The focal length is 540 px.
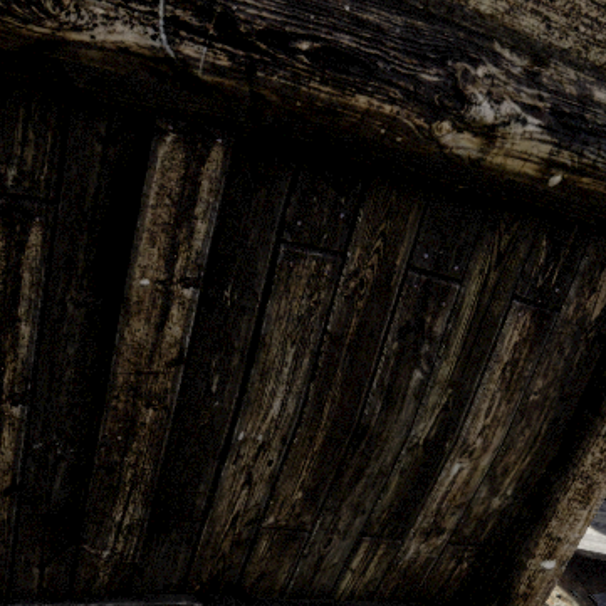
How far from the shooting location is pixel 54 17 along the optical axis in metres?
1.13

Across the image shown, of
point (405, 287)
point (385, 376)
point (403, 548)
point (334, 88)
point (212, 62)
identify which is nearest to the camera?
point (212, 62)

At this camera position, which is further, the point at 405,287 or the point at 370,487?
the point at 370,487

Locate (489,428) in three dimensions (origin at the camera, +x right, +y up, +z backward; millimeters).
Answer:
(737, -502, -2422)

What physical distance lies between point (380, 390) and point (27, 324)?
4.22 ft

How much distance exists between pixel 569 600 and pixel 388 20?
26.6 ft

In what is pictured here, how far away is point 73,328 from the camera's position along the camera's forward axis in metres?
1.66

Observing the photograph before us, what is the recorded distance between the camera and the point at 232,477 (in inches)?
85.0

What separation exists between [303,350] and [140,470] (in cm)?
72

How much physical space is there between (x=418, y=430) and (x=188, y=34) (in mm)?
1713

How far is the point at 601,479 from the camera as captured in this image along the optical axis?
2.67 meters

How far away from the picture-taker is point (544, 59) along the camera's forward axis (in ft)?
5.68

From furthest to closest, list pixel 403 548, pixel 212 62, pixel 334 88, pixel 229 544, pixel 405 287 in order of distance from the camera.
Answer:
pixel 403 548
pixel 229 544
pixel 405 287
pixel 334 88
pixel 212 62

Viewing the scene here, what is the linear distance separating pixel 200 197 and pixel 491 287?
1.16m

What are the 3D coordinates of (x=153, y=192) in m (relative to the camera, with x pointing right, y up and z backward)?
(-0.43, 0.32, -1.48)

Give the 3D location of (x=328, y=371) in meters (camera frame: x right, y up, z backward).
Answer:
(0.07, -0.24, -2.03)

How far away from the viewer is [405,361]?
2.12 metres

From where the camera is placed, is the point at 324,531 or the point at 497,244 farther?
the point at 324,531

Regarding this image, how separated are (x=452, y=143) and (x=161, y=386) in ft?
3.88

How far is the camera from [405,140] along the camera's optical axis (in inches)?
63.4

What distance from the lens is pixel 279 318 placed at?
1884mm

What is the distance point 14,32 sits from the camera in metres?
1.13
